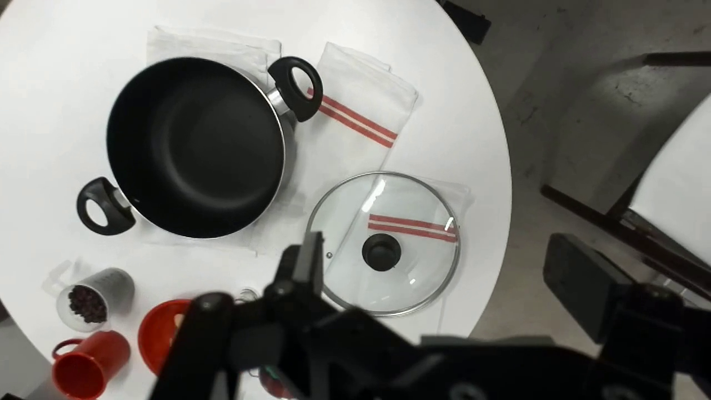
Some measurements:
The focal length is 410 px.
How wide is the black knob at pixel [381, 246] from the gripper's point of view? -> I'd estimate 57mm.
